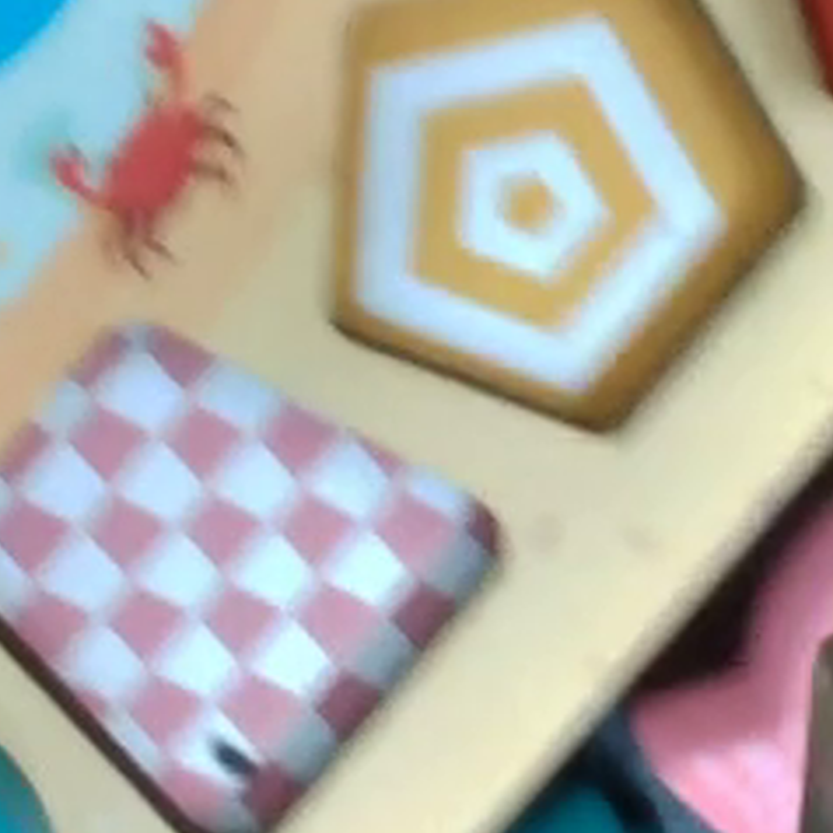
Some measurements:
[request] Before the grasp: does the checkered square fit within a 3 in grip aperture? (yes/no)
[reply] yes
